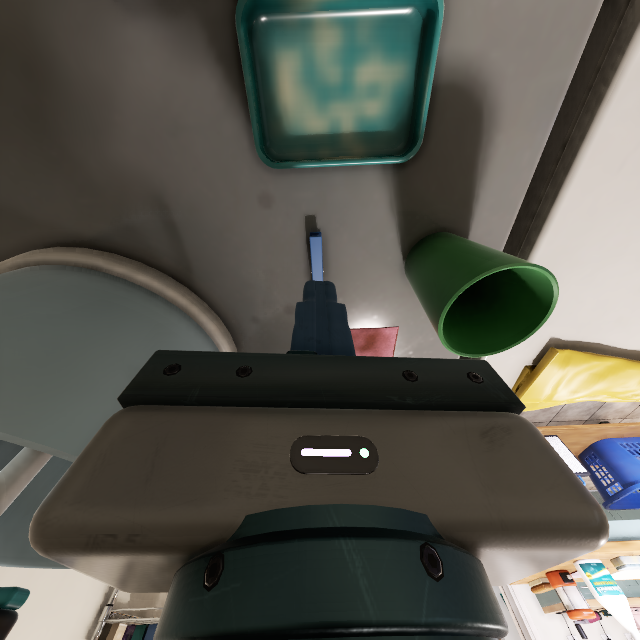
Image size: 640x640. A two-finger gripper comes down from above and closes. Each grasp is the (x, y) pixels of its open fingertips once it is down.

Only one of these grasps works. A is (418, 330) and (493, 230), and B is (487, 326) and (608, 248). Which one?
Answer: A

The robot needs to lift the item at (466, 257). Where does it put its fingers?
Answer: [[425, 331], [527, 247]]

